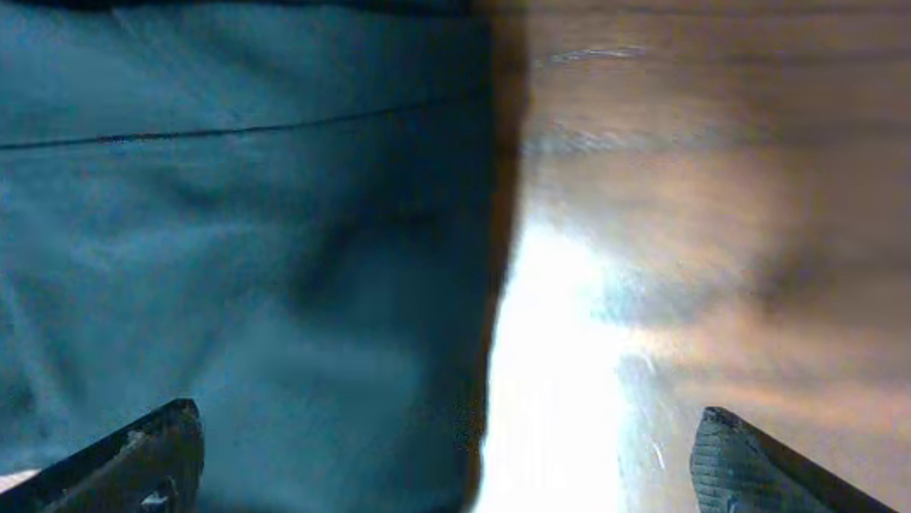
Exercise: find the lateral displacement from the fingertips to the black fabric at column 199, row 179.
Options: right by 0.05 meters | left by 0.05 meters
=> left by 0.05 meters
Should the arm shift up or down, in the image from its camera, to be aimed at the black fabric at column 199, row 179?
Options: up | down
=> up
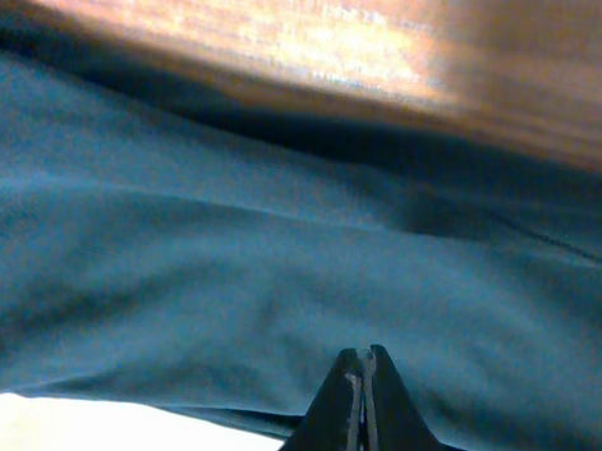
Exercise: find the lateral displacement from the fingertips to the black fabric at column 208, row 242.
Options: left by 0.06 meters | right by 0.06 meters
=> left by 0.06 meters
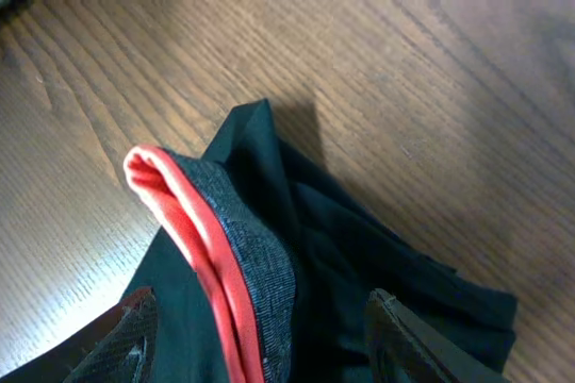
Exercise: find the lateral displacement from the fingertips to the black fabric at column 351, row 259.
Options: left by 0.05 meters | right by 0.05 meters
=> right by 0.05 meters
